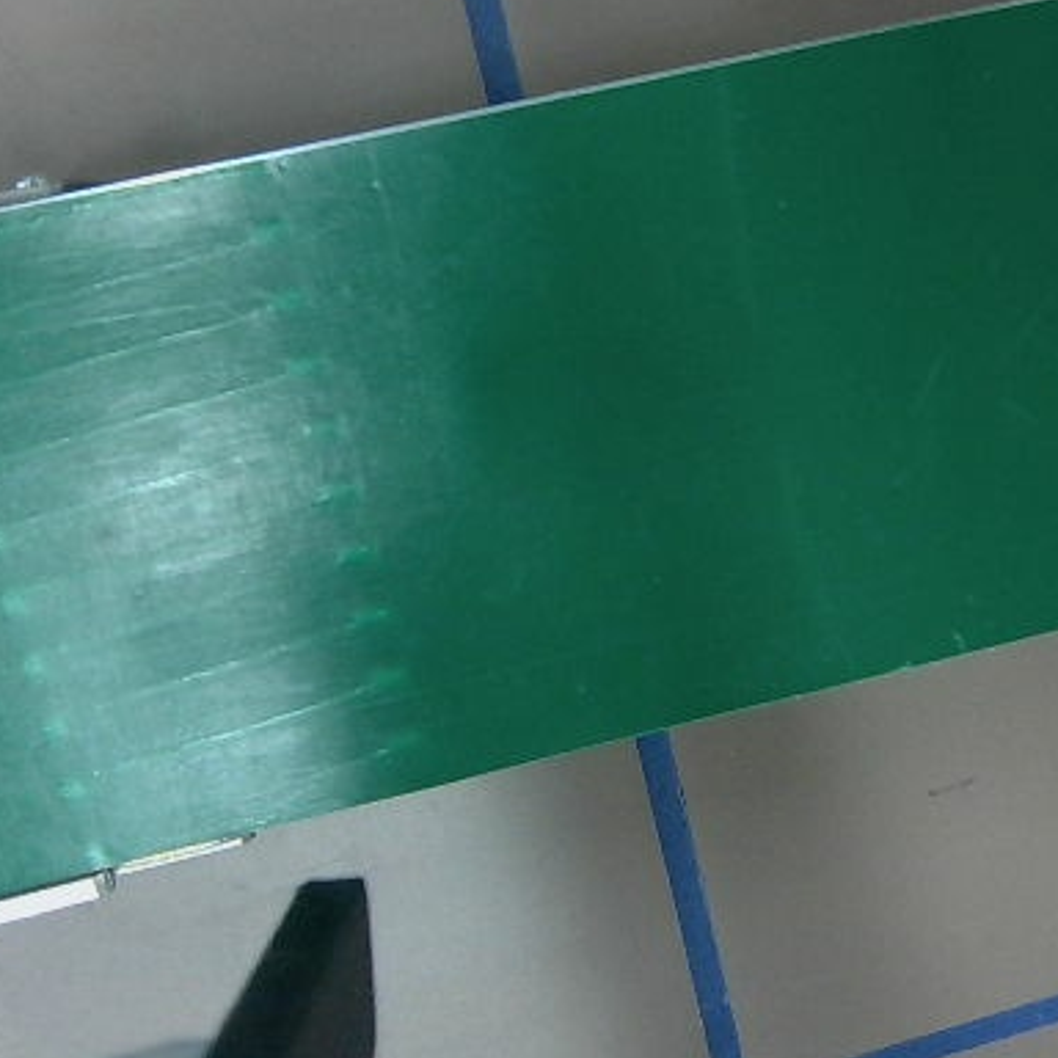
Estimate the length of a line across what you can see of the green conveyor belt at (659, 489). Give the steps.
Actual size ~ 14.7 cm
Edges: (577, 93), (705, 711)
Size in the image = sqrt((705 - 577)**2 + (711 - 93)**2) = 631 px
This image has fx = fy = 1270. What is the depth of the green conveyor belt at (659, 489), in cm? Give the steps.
Distance from the camera = focal length * actual size / size in the image = 1270 * 14.7 / 631 = 29.6 cm
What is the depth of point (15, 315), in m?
0.28
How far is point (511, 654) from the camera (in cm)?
29.9
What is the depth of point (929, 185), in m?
0.30
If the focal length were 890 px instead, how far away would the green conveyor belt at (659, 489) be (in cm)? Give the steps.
Distance from the camera = focal length * actual size / size in the image = 890 * 14.7 / 631 = 20.7 cm
